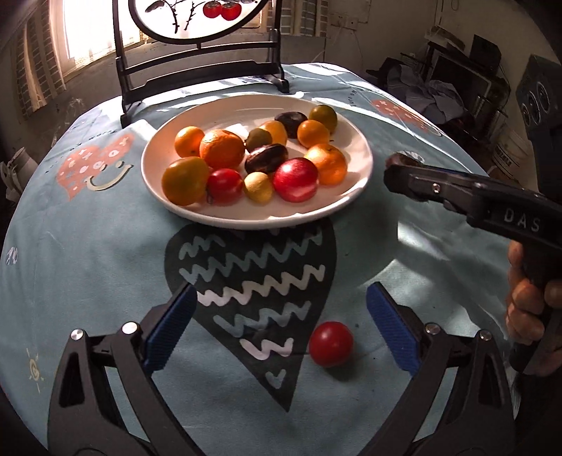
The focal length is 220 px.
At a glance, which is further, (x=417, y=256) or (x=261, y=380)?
(x=417, y=256)

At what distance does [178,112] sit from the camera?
0.313m

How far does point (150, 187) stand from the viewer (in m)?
0.159

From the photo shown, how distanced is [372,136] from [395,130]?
65 mm

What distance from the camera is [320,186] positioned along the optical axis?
8.23 inches

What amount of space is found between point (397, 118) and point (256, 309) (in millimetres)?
410

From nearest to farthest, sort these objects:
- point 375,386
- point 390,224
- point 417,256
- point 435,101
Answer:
point 375,386 < point 417,256 < point 390,224 < point 435,101

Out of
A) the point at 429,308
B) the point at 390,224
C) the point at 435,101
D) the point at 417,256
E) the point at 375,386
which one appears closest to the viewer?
the point at 375,386

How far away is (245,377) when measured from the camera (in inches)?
4.47

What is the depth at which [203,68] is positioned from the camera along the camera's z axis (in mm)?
361

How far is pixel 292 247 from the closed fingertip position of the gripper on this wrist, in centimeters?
5.0

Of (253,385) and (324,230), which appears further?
(324,230)

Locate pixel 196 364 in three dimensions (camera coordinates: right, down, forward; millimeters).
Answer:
(-58, 97, 116)

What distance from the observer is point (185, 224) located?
7.09 inches

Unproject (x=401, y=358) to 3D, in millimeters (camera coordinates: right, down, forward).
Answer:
(50, 56, 66)

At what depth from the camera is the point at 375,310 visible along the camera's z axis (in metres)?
0.100

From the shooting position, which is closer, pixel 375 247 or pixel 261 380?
pixel 261 380

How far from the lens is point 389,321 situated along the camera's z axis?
0.083 meters

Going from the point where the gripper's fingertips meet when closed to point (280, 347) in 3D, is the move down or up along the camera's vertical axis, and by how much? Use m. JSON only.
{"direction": "down", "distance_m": 0.050}

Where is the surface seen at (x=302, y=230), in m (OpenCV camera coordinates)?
(0.019, 0.007, 0.186)

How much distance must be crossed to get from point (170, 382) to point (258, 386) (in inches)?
2.46

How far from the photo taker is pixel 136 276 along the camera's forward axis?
0.148 metres

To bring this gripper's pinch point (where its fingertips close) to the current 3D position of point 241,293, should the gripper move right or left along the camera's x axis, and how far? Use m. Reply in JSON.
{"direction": "left", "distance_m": 0.029}

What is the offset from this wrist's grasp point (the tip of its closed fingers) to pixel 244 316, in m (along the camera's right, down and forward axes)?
(-0.026, 0.032, 0.011)

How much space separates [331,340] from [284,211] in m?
0.113

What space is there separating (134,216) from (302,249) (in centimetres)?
17.0

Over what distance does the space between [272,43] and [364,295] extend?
0.508m
